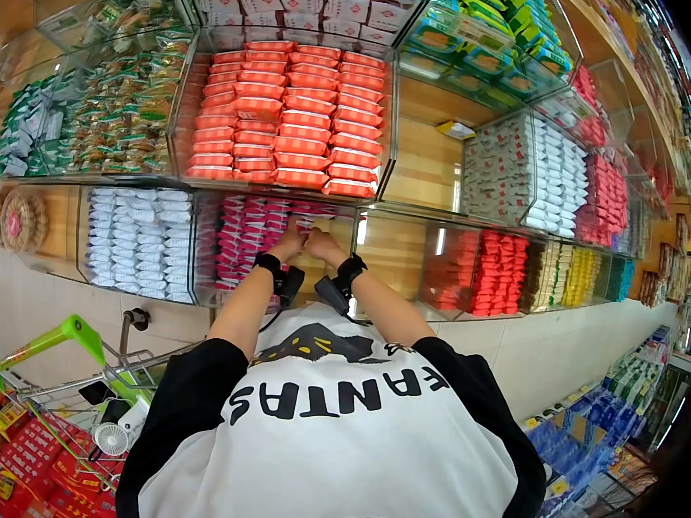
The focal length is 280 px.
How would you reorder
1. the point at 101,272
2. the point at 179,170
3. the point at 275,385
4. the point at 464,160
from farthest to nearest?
the point at 464,160 > the point at 101,272 > the point at 179,170 > the point at 275,385

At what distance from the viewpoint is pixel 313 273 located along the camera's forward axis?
2.479ft

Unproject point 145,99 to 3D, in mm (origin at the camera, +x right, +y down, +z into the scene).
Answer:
(-269, -219, 257)

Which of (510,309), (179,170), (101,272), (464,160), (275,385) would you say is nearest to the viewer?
(275,385)

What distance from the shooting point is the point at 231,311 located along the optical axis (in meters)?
0.33

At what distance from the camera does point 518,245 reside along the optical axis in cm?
69.0

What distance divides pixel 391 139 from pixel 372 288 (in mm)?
222

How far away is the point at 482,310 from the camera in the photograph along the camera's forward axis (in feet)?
2.25

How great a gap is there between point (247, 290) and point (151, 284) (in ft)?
0.89

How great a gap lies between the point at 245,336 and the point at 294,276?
0.17 metres

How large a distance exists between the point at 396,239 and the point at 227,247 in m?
0.50

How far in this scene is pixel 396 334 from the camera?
377 mm

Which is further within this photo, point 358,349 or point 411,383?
point 358,349

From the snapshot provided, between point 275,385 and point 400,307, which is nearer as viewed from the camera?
point 275,385

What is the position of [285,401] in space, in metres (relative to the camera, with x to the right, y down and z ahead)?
(-0.045, 0.117, 0.201)

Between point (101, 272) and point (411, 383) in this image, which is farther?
point (101, 272)

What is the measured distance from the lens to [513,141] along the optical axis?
1.496 feet

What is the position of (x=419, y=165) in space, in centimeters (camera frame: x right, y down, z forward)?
(17.8, -21.6, 61.1)

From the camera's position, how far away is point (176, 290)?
48.5 cm

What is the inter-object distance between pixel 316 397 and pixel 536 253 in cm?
92.6

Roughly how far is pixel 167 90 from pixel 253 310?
0.34 m

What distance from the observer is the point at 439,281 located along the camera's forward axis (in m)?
0.73

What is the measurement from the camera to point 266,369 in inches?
9.43
